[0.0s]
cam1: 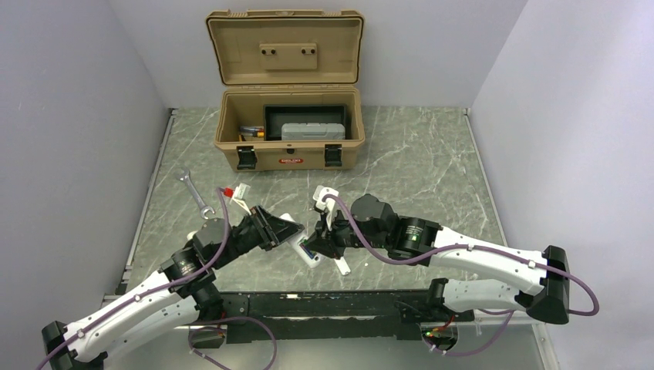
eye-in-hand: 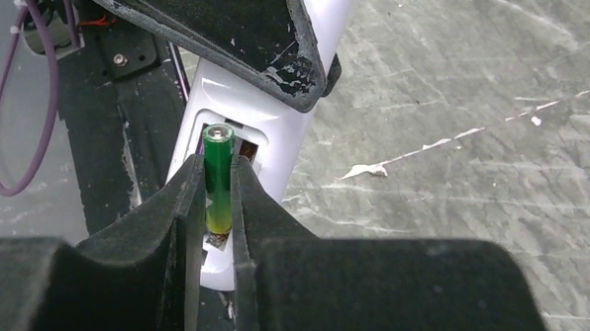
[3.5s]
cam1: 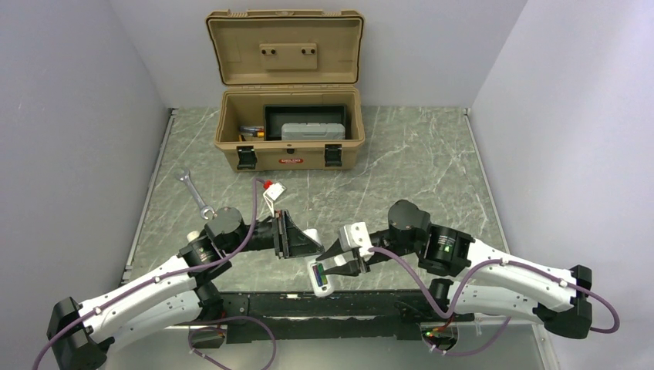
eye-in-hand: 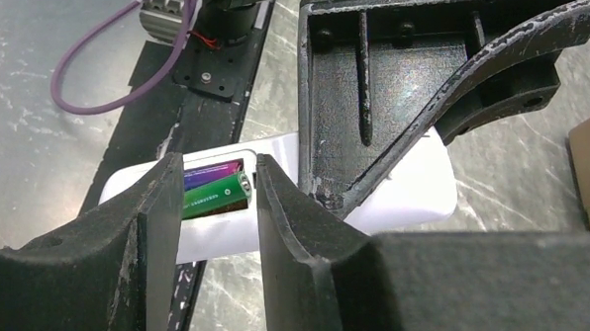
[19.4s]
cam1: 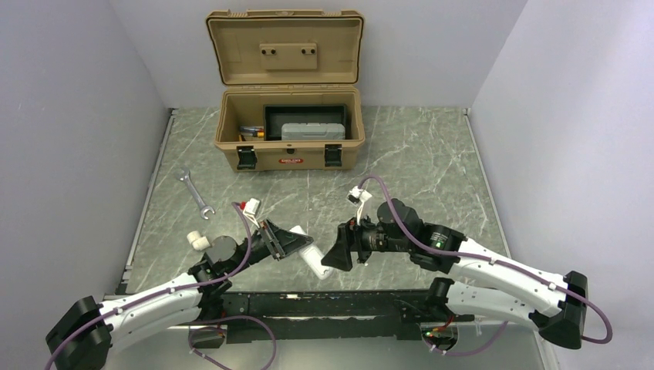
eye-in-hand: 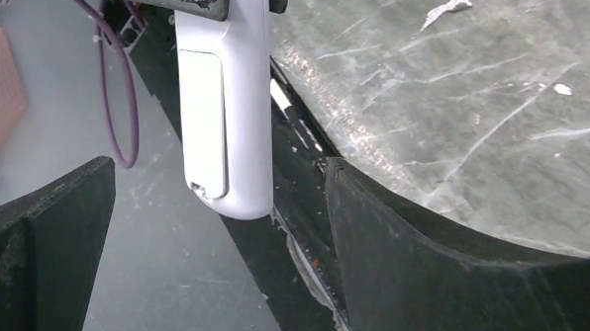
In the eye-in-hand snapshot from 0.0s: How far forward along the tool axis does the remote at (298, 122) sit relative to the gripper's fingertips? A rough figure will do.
7 mm.
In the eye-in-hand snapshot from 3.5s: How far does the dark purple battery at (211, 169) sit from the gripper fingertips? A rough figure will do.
23 mm.
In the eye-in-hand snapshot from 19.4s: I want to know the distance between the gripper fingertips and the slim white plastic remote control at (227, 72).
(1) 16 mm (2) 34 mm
(2) 34 mm
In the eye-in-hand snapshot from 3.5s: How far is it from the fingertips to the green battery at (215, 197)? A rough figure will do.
21 mm.
